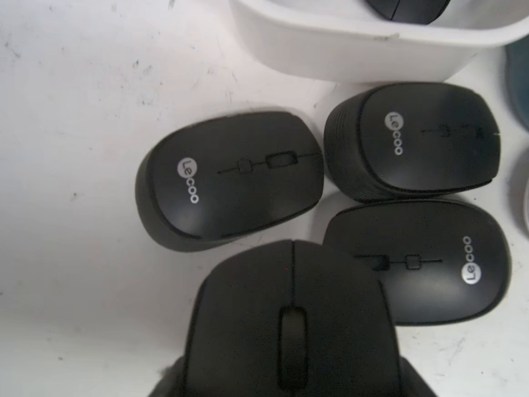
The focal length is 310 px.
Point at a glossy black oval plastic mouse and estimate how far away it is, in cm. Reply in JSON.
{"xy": [411, 137], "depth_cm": 15.1}
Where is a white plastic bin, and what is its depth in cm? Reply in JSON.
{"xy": [317, 35], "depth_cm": 12.9}
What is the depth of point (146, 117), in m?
0.178
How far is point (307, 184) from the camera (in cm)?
15.8
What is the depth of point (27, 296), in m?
0.161
